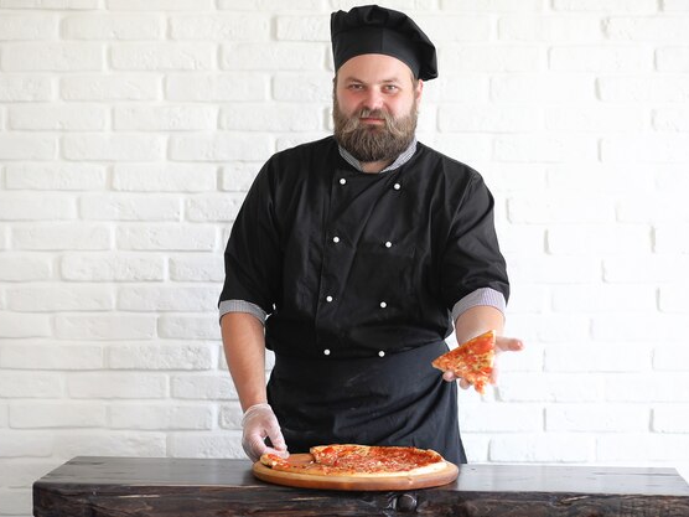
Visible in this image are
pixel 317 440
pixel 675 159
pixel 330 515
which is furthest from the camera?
pixel 675 159

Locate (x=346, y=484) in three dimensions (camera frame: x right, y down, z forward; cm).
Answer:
(0, 50, 228)

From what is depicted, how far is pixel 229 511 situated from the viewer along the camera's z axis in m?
2.31

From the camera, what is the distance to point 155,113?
3.48 metres

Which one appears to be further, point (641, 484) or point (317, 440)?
point (317, 440)

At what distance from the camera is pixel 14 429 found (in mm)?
3515

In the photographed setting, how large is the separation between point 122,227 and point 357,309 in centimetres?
102

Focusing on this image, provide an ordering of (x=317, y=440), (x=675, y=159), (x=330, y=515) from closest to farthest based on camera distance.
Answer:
(x=330, y=515) → (x=317, y=440) → (x=675, y=159)

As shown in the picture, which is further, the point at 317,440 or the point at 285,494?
the point at 317,440

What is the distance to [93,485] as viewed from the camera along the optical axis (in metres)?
2.36

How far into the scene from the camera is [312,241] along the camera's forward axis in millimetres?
2959

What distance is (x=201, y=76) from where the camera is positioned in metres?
3.47

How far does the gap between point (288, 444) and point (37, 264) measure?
1190mm

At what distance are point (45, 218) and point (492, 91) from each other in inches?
61.8

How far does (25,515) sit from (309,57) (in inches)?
71.9

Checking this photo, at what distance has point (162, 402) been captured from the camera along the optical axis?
3.49 m

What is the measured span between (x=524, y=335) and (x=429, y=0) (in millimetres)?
1161

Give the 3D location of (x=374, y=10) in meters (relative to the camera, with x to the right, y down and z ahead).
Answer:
(0.09, -0.71, 2.95)

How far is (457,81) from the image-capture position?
11.2 feet

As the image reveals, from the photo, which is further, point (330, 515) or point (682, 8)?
point (682, 8)

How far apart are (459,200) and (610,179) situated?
73 centimetres

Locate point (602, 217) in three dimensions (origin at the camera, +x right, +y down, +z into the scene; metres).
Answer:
(0.86, -0.14, 3.43)

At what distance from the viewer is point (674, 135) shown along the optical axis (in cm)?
342
